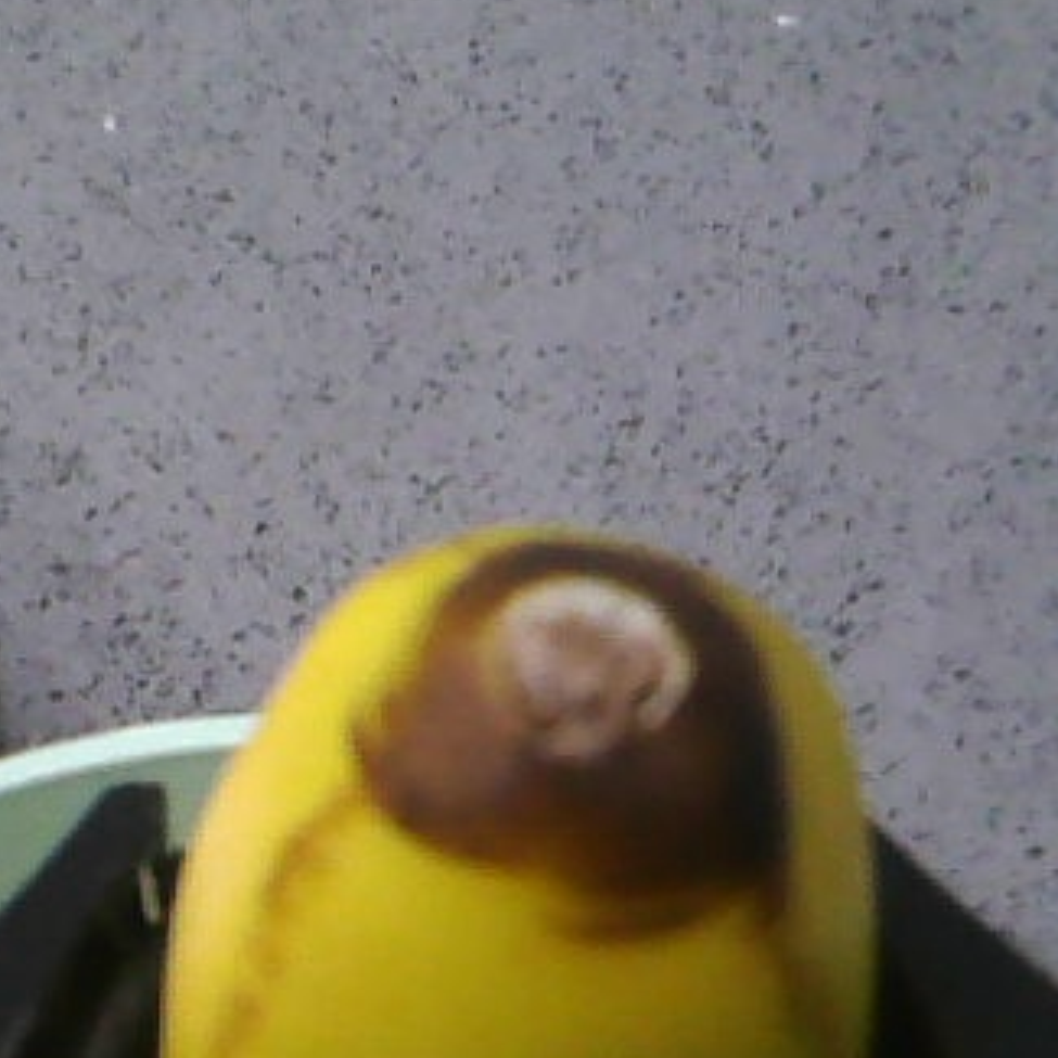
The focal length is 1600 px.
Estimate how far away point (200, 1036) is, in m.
0.08
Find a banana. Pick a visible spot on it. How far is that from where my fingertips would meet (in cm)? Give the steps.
Where the fingertips would meet: pixel (474, 897), depth ≈ 11.7 cm
Banana: pixel (525, 942), depth ≈ 6.8 cm
Ahead = object depth - fingertip depth = 6.8 - 11.7 = -4.9 cm
Right of the fingertips ≈ 0.1 cm
Down from the fingertips ≈ -1.1 cm
Straight-line distance = sqrt(ahead^2 + right^2 + down^2) = sqrt((-4.9)^2 + 0.1^2 + (-1.1)^2) = 5.0 cm
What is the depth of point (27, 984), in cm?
7.9
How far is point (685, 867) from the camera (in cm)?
7.0
